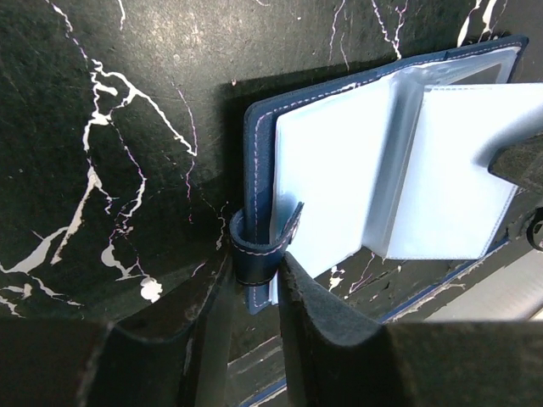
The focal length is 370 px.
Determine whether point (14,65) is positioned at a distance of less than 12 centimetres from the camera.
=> yes
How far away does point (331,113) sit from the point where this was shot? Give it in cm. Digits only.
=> 12.8
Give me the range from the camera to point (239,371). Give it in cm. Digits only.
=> 22.8
